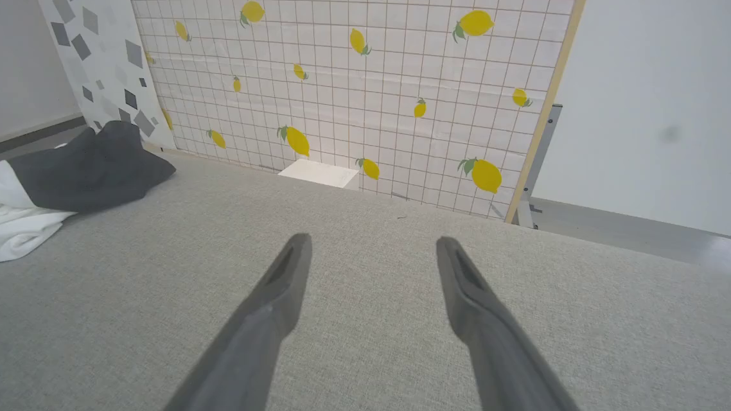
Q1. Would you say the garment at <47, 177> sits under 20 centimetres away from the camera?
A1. No

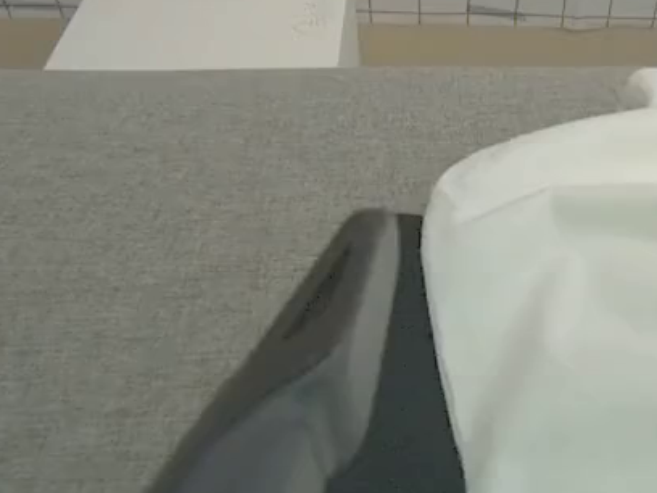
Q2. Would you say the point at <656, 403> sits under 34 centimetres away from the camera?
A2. Yes

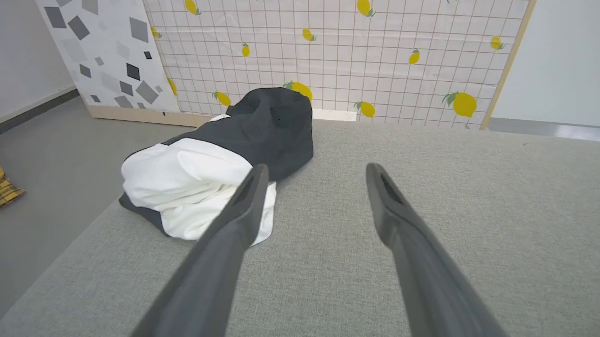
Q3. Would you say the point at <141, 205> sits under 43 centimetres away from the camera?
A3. Yes

